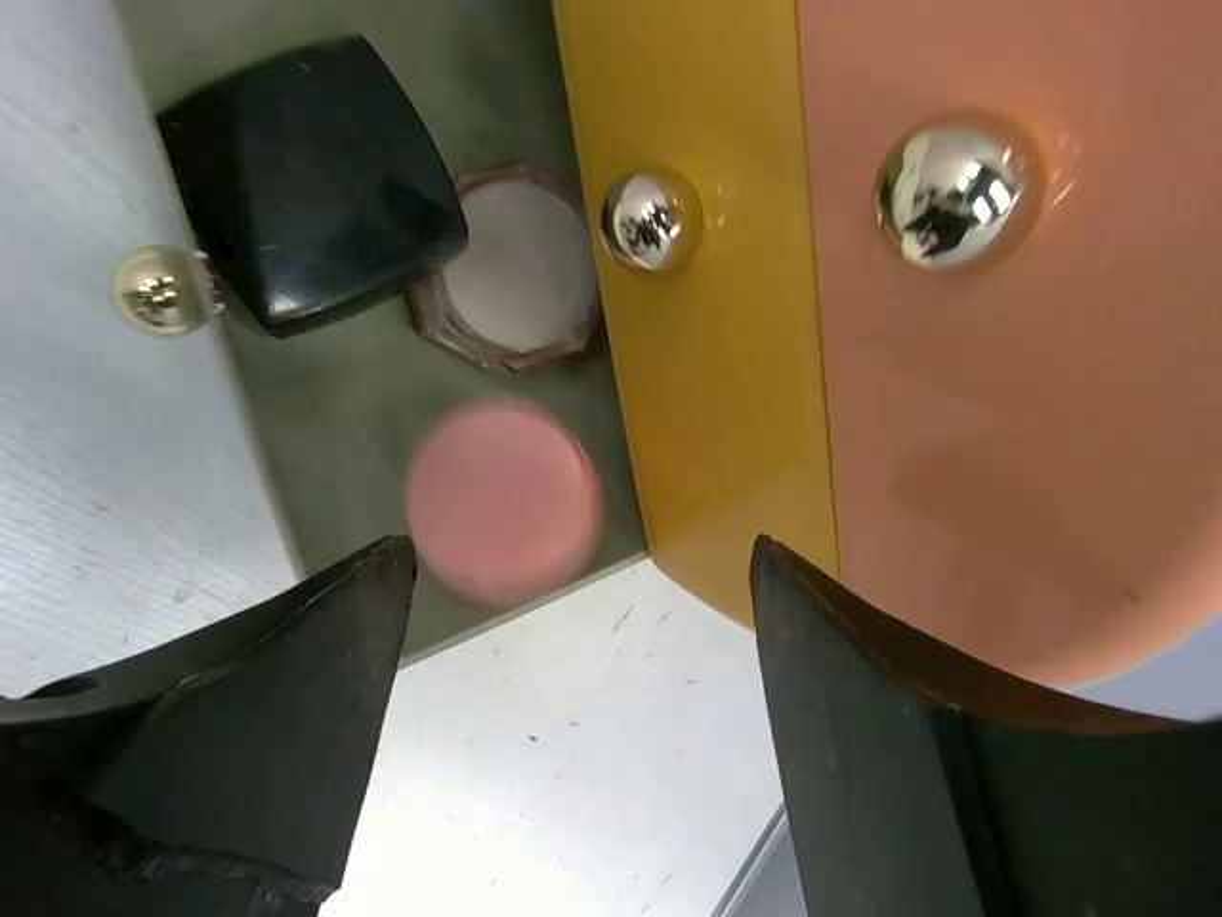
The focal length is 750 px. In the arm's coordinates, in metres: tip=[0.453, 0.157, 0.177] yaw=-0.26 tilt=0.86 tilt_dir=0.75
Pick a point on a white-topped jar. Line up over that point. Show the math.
White-topped jar: at (512, 268)
Going straight down, the gripper lands at: (378, 445)
Offset right in the image ≈ 0.033 m
Offset up in the image ≈ 0.063 m
Image right, in the arm's axes = (cos(yaw), sin(yaw)) = (cos(-0.26), sin(-0.26)) = (0.966, -0.257)
Image up, in the arm's axes = (-sin(yaw), cos(yaw)) = (0.257, 0.966)
Move = offset right × image right + offset up × image up = 0.033 × (0.966, -0.257) + 0.063 × (0.257, 0.966) = (0.048, 0.052) m
Goal = tip + move = (0.453, 0.157) + (0.048, 0.052) = (0.501, 0.209) m
Distance to move = √(0.048² + 0.052²) = 0.071 m
Lined up to begin with (within 0.02 m)? 0.071 ≥ 0.02, so no
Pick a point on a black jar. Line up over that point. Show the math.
Black jar: at (316, 182)
Going straight down, the gripper lands at: (378, 445)
Offset right in the image ≈ -0.029 m
Offset up in the image ≈ 0.081 m
Image right, in the arm's axes = (cos(yaw), sin(yaw)) = (cos(-0.26), sin(-0.26)) = (0.966, -0.257)
Image up, in the arm's axes = (-sin(yaw), cos(yaw)) = (0.257, 0.966)
Move = offset right × image right + offset up × image up = -0.029 × (0.966, -0.257) + 0.081 × (0.257, 0.966) = (-0.007, 0.086) m
Goal = tip + move = (0.453, 0.157) + (-0.007, 0.086) = (0.446, 0.243) m
Distance to move = √((-0.007)² + 0.086²) = 0.086 m
Lined up to begin with (within 0.02 m)? 0.086 ≥ 0.02, so no
